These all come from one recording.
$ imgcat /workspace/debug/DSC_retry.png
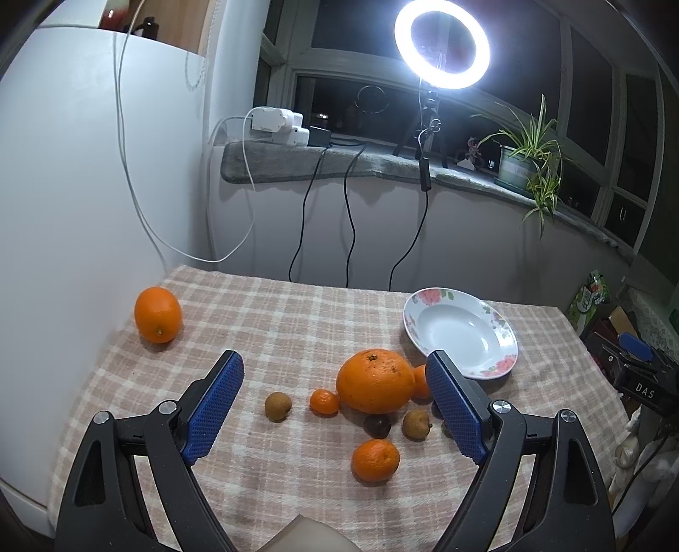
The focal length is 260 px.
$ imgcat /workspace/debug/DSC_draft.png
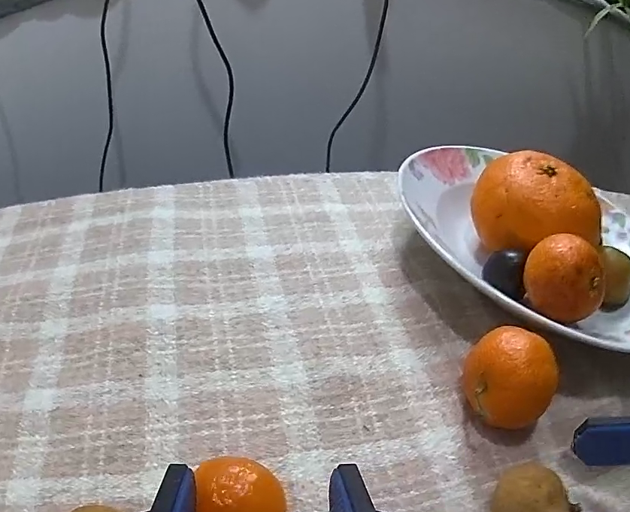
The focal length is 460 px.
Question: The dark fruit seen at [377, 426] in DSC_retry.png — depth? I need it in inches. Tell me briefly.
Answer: Roughly 8.3 in.

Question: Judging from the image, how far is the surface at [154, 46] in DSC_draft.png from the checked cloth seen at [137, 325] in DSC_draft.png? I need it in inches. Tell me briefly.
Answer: 12.2 in

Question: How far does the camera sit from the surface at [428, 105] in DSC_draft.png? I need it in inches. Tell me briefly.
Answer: 19.4 in or so.

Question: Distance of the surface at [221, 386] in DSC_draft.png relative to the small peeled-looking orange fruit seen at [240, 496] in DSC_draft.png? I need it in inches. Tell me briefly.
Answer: Looks like 2.2 in.

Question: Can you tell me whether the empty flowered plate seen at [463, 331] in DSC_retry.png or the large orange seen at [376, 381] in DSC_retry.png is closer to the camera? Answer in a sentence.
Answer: Pretty sure it's the large orange.

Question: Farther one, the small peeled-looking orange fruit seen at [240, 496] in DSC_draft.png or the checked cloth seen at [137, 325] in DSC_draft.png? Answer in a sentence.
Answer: The farther one is the checked cloth.

